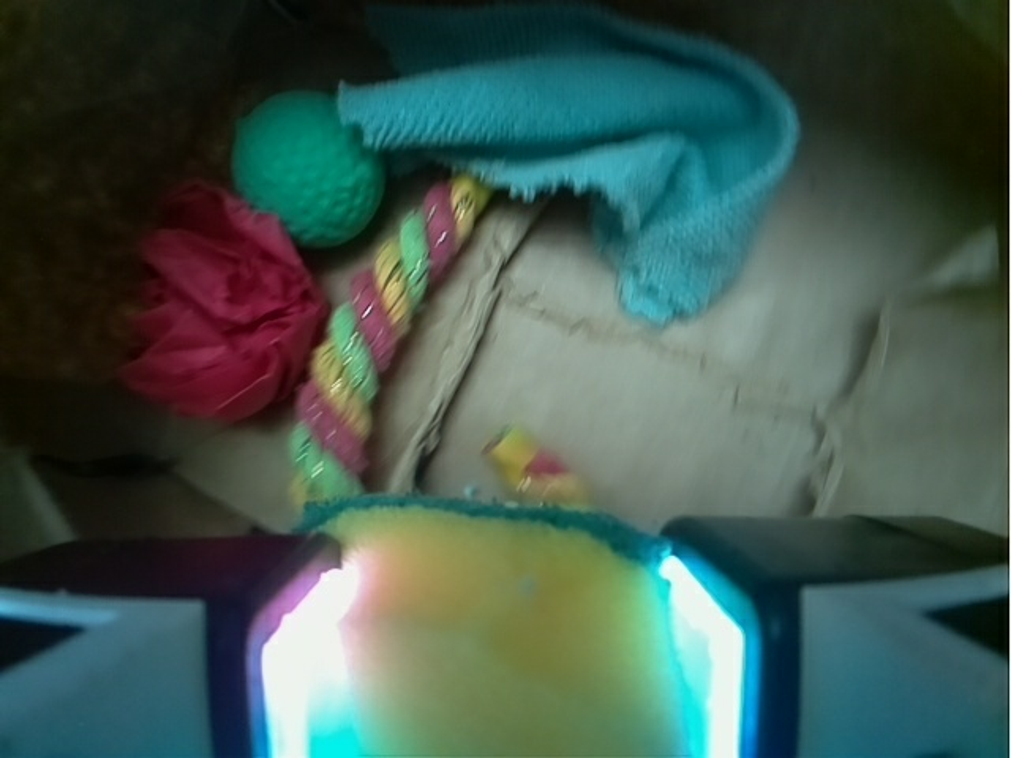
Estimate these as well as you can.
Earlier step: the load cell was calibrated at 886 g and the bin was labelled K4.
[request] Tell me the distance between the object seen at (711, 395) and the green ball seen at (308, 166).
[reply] 4.8 inches
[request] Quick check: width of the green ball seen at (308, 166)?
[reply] 1.5 inches
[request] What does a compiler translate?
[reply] Source code into machine code
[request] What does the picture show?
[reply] A gripper with lit fingers holds something above creased cardboard, with several small soft-looking items lying around.
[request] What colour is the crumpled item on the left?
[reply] Pinkish red
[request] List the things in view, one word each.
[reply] Ball, rope, cloth, cardboard, gripper
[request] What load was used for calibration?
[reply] 886 g
